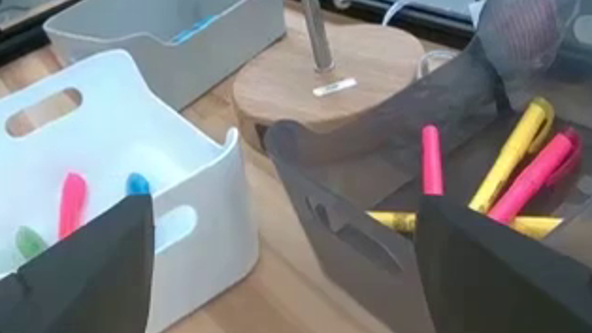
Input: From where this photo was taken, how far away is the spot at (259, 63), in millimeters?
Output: Roughly 469 mm.
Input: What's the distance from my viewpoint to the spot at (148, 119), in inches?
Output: 16.9 in, roughly.
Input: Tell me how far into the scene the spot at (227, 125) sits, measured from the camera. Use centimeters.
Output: 47.5 cm from the camera.
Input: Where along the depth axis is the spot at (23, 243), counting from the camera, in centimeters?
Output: I'd estimate 38.8 cm.
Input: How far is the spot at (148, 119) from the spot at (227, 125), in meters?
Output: Looks like 0.070 m.
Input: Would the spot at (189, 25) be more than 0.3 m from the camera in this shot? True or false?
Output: True.
